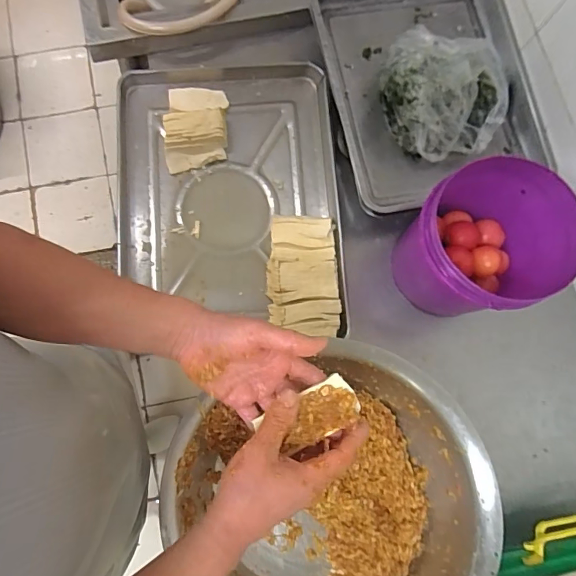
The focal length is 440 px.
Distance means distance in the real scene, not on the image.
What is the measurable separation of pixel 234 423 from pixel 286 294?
24.6cm

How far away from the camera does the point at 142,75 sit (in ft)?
2.796

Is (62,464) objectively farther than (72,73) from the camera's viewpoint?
No

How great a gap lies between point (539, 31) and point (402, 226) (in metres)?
0.392

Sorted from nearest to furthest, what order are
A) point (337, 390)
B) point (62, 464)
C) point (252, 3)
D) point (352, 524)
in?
1. point (62, 464)
2. point (337, 390)
3. point (352, 524)
4. point (252, 3)

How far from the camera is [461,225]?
2.759 feet

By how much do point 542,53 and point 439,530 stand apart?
0.845 metres

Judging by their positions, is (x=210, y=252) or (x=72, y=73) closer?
(x=210, y=252)

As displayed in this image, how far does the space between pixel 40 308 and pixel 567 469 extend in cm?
89.3

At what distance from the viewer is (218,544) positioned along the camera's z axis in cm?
36.0

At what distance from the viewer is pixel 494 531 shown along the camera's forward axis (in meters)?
0.639

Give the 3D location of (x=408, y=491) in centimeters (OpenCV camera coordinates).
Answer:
(18.5, 33.1, 71.9)

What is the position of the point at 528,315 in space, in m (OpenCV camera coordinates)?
(0.424, 0.058, 0.890)

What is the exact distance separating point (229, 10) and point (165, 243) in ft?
1.640

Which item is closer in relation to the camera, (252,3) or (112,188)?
(252,3)

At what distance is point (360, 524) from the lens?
686 mm

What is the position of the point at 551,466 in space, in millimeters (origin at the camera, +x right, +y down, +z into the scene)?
(445, 319, 831)

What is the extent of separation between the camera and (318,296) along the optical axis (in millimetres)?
788

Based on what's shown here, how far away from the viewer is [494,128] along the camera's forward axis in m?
0.900

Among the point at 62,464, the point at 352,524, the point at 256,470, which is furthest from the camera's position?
the point at 352,524

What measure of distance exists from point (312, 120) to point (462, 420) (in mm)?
617

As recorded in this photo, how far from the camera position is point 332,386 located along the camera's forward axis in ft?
1.490

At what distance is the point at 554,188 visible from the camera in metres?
0.754
